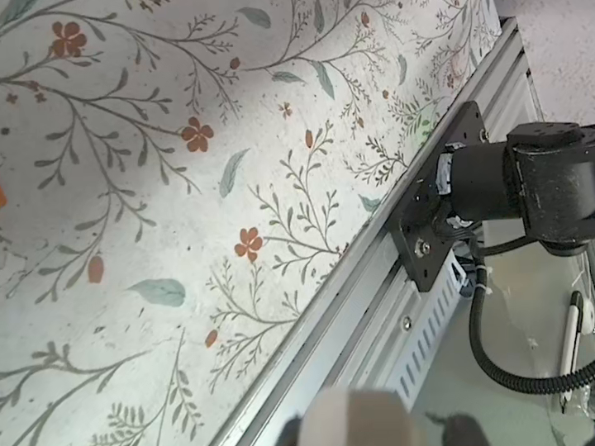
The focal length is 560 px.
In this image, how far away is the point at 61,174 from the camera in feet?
0.80

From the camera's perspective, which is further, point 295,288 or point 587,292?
point 587,292

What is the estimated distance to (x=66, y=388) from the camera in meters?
0.25

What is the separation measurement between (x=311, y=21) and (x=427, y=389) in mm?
278

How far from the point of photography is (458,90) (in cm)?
52.9

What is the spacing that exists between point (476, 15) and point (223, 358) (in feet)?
1.49

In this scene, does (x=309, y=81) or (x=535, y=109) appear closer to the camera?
(x=309, y=81)

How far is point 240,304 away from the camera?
31.4 cm

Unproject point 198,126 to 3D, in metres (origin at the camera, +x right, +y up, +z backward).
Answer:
(-0.049, 0.049, -0.295)

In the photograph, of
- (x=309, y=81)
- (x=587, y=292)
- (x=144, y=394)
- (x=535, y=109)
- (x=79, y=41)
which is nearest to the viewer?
(x=79, y=41)

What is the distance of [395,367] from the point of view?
1.357 ft

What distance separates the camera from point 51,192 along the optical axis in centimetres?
24.2

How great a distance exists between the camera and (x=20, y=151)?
23.3 cm

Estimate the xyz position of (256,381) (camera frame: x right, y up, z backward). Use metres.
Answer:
(-0.019, -0.077, -0.323)

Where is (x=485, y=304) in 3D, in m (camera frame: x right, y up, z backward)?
(0.179, -0.070, -0.523)

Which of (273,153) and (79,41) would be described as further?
(273,153)

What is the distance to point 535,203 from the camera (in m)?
0.41

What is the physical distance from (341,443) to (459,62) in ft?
1.70

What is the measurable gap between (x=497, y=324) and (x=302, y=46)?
33.3cm

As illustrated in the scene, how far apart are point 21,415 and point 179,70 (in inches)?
5.97

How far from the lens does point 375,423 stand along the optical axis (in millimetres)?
79

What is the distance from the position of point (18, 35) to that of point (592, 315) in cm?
81.7

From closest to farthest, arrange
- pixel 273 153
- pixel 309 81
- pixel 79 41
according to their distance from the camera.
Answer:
pixel 79 41
pixel 273 153
pixel 309 81
